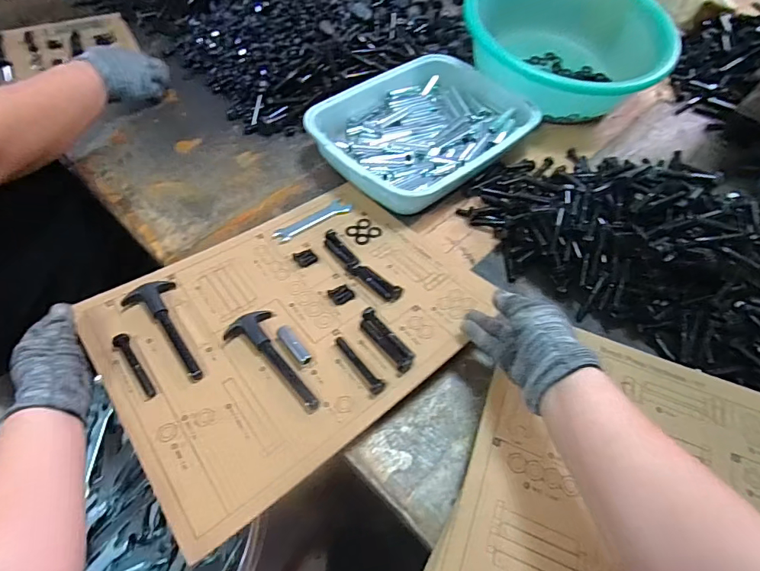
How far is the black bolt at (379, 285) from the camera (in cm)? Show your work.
Edges: (352, 268), (399, 298)
True span ~ 6.4 cm
Span in pixels = sqrt((399 - 352)**2 + (298 - 268)**2) = 56 px
Focal length ~ 440 px
Distance = focal length * true span / span in pixels = 440 * 6.4 / 56 = 50.3 cm
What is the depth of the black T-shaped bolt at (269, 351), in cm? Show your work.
Edges: (226, 329), (319, 405)
True span ~ 12.1 cm
Span in pixels = sqrt((319 - 226)**2 + (405 - 329)**2) = 120 px
Distance = focal length * true span / span in pixels = 440 * 12.1 / 120 = 44.4 cm
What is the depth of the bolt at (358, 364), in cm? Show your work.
Edges: (335, 340), (382, 391)
True span ~ 7.0 cm
Span in pixels = sqrt((382 - 335)**2 + (391 - 340)**2) = 69 px
Distance = focal length * true span / span in pixels = 440 * 7.0 / 69 = 44.6 cm
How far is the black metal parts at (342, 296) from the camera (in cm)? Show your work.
Edges: (330, 299), (353, 290)
True span ~ 2.8 cm
Span in pixels = sqrt((353 - 330)**2 + (299 - 290)**2) = 25 px
Distance = focal length * true span / span in pixels = 440 * 2.8 / 25 = 49.3 cm
